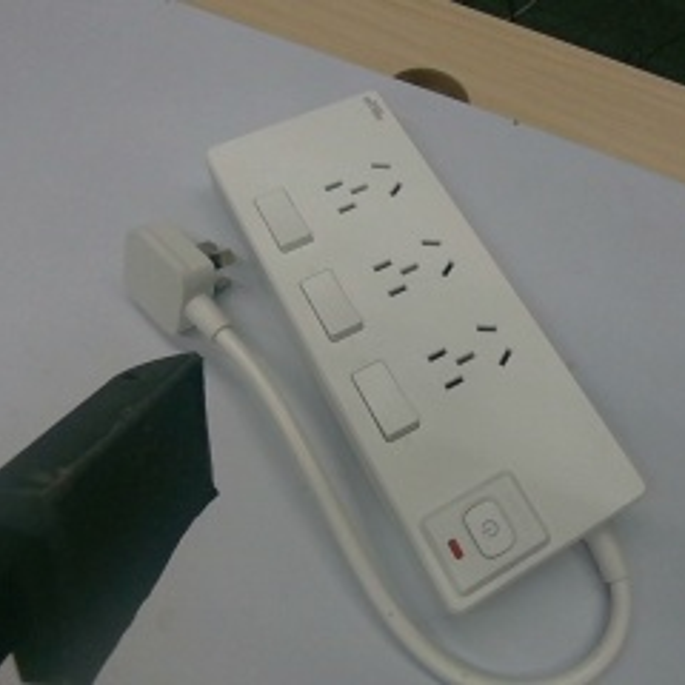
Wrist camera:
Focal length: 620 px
- For grasp planning: is the width of the power strip less than 17 centimetres?
= yes
- Considering the location of the power strip at (486, 446), what displacement along the camera's left/right, up/down and forward/back would the switch at (398, 420) need to reach it? Report lengths in centimetres. No need to be exact. Positive means left and down and forward.
= (-3, 1, 0)
- The camera is staying still. Which way should the power button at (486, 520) move so it's centred from side to side in the photo?
= left
